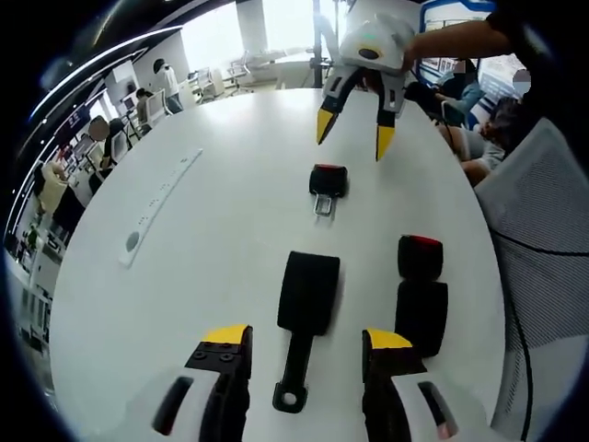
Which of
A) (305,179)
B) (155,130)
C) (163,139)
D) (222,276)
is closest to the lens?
(222,276)

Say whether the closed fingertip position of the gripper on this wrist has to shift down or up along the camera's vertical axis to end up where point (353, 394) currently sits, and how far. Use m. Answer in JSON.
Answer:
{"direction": "down", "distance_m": 0.086}

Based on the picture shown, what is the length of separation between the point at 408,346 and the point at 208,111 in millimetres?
737

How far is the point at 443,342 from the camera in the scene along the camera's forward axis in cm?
14.2

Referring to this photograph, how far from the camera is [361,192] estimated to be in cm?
25.1

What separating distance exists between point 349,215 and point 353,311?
0.114 metres

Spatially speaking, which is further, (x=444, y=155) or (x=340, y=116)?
(x=340, y=116)

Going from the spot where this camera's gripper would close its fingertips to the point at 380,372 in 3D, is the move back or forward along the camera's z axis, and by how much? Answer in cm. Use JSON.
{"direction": "back", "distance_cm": 5.5}

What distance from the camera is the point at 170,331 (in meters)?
0.163

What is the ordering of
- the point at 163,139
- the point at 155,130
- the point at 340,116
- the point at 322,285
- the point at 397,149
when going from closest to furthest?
the point at 322,285 < the point at 397,149 < the point at 340,116 < the point at 163,139 < the point at 155,130

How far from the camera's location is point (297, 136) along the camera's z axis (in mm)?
337

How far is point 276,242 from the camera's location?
0.218 meters

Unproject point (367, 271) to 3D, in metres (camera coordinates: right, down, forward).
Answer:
(0.067, 0.037, 0.193)

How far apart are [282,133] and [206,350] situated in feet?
1.250

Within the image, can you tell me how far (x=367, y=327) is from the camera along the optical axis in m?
0.163

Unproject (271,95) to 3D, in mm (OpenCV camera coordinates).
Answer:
(-108, -461, 511)

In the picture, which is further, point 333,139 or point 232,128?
point 232,128

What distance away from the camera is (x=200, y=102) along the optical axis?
2659 millimetres

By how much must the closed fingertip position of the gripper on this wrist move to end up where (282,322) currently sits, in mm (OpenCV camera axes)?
(-22, 16, 38)

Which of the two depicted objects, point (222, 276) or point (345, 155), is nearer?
point (222, 276)

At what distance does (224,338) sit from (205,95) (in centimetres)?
426.0

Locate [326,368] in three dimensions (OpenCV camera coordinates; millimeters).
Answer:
(20, 120, 145)

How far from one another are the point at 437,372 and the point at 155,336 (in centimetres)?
31.8

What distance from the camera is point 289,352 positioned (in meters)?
0.150

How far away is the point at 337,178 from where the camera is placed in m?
0.239

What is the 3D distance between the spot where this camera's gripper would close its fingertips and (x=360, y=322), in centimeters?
7.5

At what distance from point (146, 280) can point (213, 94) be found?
13.418 ft
